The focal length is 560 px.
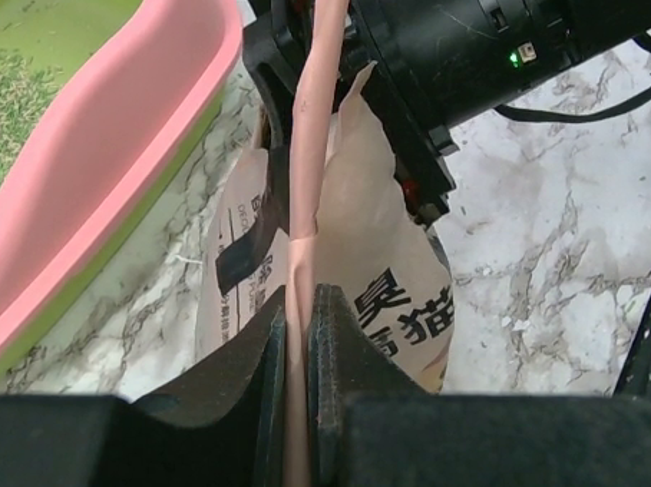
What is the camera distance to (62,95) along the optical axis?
0.290 m

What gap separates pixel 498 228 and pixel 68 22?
0.403 m

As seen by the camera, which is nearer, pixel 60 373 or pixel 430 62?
pixel 430 62

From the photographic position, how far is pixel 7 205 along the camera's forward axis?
29.0cm

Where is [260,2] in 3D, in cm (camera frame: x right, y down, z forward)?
(-2.3, -8.5, 19.6)

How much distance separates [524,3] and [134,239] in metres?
0.329

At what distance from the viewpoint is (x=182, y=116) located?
358 mm

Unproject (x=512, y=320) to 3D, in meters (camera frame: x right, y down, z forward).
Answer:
(0.132, 0.054, 0.395)

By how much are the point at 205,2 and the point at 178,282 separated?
0.191 metres

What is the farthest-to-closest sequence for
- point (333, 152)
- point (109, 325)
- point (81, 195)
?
point (109, 325) → point (81, 195) → point (333, 152)

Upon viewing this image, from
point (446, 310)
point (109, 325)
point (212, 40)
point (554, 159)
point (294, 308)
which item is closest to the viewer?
point (294, 308)

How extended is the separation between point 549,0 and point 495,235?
0.878 feet

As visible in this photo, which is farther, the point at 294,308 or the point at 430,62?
the point at 430,62

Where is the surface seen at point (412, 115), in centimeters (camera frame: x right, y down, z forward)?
(2.9, -4.2, 18.3)

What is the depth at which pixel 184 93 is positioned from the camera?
359mm

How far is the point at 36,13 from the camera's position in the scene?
0.487 m

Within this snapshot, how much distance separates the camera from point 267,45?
160 millimetres

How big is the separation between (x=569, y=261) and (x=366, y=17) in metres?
0.300

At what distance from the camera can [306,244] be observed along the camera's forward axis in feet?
0.469

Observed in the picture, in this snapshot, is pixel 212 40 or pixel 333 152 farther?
pixel 212 40

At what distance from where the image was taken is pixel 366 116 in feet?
0.554

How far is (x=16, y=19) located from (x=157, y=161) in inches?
10.28

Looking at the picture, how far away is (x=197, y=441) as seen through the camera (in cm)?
4.4
